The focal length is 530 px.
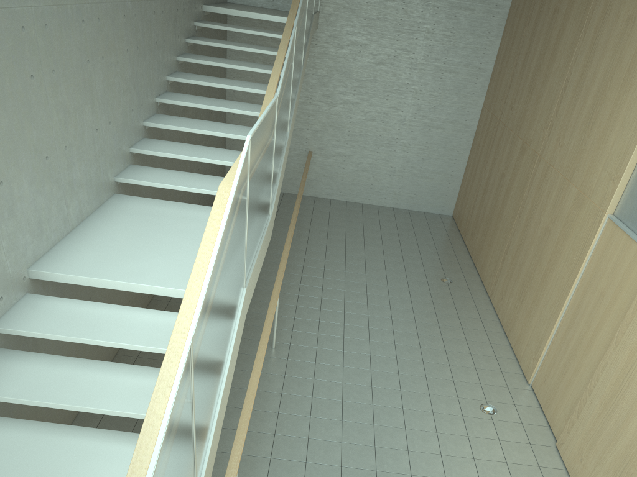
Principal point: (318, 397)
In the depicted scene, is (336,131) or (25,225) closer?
(25,225)

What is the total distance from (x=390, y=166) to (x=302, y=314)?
5147mm

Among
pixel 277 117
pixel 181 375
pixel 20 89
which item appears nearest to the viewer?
pixel 181 375

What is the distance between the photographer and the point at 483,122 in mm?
9485

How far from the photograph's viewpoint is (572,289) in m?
5.49

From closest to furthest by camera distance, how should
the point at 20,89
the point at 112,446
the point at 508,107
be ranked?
the point at 112,446
the point at 20,89
the point at 508,107

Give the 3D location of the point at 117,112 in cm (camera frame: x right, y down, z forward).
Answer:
(-190, -268, 499)

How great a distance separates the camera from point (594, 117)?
5461 mm

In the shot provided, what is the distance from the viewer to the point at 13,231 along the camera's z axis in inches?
139

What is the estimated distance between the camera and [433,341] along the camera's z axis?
6.78 m

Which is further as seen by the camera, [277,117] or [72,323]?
[277,117]

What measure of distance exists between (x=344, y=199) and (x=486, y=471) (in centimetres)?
758

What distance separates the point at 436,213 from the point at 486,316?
4290mm

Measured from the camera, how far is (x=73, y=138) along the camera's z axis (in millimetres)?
4190

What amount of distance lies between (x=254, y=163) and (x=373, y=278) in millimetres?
4705

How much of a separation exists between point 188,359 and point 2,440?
5.16 ft

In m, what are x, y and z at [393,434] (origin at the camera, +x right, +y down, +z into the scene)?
(0.74, 0.38, 5.25)

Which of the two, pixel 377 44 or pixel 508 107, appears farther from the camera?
pixel 377 44

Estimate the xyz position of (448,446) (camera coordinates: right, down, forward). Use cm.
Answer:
(128, 49, 521)

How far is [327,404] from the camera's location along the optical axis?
5499mm

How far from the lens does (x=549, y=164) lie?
6.42m

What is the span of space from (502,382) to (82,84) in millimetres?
5098

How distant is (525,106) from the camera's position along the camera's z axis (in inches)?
295
